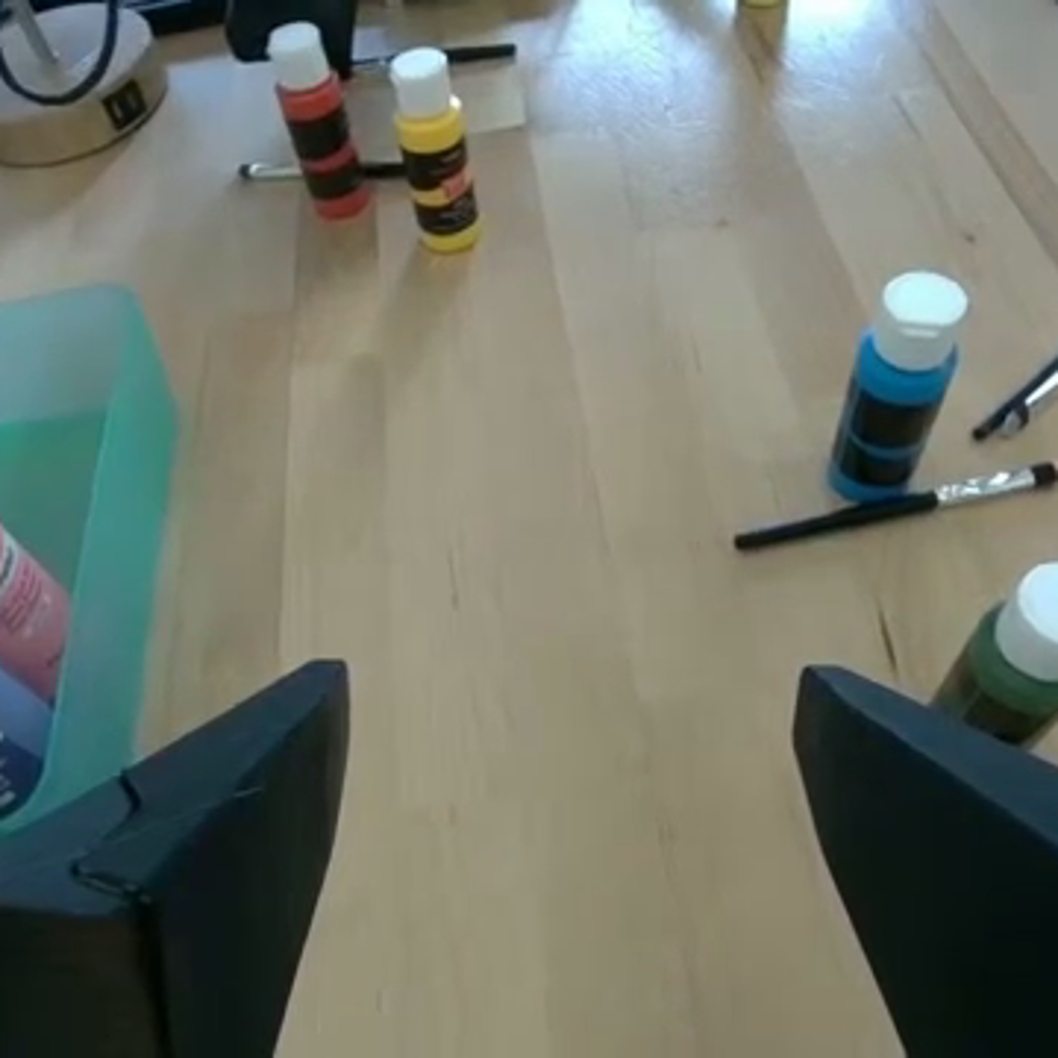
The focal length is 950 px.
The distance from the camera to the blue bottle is 34 cm.
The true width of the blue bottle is 3 cm.
